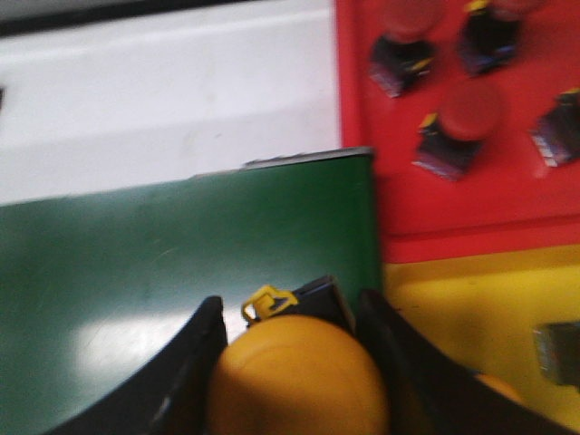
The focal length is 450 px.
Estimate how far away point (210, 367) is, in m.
0.090
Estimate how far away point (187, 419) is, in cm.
7.2
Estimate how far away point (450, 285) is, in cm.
30.5
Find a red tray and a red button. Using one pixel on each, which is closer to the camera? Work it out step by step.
Red tray: pixel (514, 203), depth ≈ 31.4 cm
Red button: pixel (472, 108), depth ≈ 25.6 cm
Depths: 25.6 < 31.4
Answer: red button
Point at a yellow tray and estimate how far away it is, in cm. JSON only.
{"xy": [478, 305], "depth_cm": 30.1}
